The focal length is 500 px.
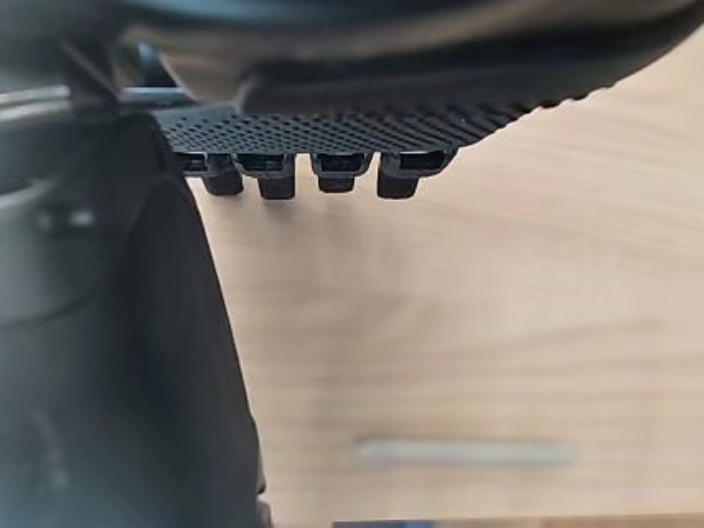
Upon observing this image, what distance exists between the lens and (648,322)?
35.1 centimetres

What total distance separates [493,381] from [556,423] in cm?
5.8

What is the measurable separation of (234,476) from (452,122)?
6.5 cm

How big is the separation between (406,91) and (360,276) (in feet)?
0.751

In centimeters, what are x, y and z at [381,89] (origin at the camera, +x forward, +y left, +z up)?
(6.4, -0.4, 2.1)

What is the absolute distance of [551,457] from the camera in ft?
1.108

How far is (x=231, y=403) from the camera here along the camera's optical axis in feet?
0.231

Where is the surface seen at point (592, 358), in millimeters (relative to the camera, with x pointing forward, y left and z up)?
(341, -161, -65)

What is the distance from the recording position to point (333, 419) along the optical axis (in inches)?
11.64

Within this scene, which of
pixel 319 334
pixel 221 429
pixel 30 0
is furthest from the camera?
pixel 319 334

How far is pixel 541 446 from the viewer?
33.5 centimetres

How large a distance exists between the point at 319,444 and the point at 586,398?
0.186m

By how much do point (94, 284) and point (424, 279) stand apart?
0.868 ft

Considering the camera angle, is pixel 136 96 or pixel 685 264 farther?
pixel 685 264

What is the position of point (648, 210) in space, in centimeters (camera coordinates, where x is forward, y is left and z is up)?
(34.2, -19.3, 3.4)

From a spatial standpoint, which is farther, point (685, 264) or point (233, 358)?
point (685, 264)

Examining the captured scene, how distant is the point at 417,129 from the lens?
0.089 metres

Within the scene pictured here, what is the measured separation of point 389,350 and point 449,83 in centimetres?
25.1

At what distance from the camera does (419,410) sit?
1.019 feet

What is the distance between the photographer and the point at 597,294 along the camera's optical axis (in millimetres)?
338

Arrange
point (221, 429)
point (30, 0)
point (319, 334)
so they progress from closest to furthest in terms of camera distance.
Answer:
1. point (30, 0)
2. point (221, 429)
3. point (319, 334)

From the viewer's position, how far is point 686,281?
35.6 cm

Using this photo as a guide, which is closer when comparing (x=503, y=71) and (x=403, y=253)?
(x=503, y=71)
